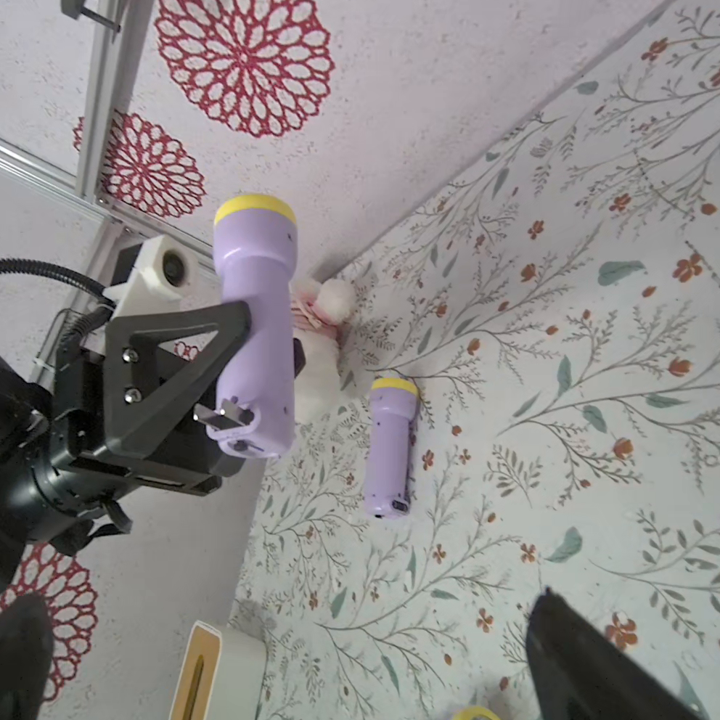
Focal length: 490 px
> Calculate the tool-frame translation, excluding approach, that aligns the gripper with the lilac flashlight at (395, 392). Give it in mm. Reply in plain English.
Move the gripper 98 mm right and 157 mm down.
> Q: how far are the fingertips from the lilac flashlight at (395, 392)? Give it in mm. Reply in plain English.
I estimate 391 mm.
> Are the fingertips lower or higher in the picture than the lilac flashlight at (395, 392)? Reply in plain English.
The fingertips are lower in the picture.
